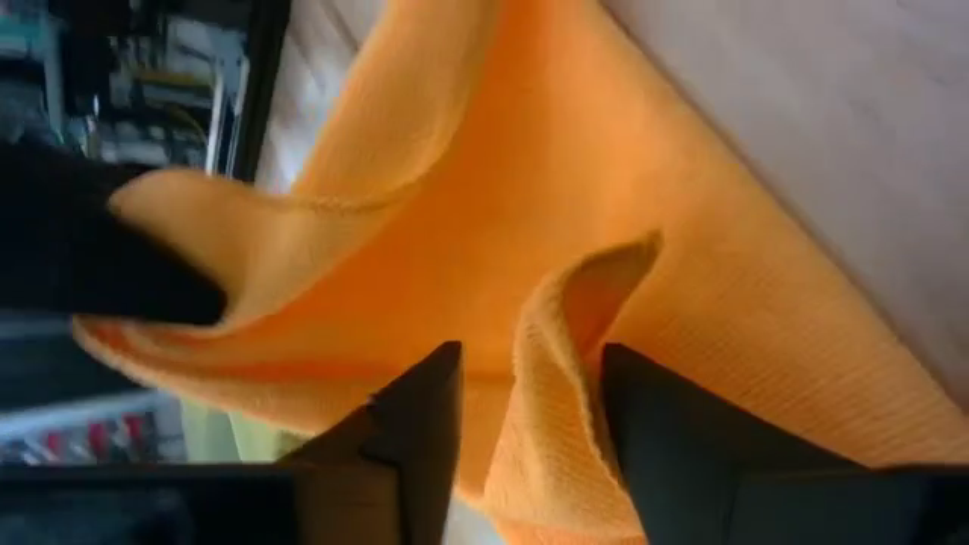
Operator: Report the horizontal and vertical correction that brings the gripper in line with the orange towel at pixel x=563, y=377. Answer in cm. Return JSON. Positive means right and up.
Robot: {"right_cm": 0.6, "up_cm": -0.1}
